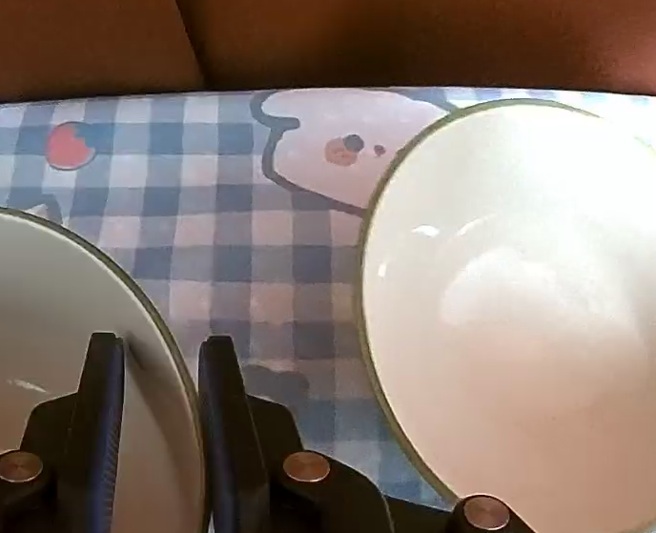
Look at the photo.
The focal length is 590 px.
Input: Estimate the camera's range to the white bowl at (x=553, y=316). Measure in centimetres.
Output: 18.6 cm
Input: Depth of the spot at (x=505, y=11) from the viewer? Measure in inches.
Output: 8.8 in
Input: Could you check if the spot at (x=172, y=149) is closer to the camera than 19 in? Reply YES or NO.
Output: YES
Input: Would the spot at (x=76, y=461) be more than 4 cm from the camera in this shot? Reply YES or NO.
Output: YES
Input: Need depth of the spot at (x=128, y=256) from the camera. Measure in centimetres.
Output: 20.9 cm
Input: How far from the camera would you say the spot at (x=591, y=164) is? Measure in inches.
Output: 6.7 in
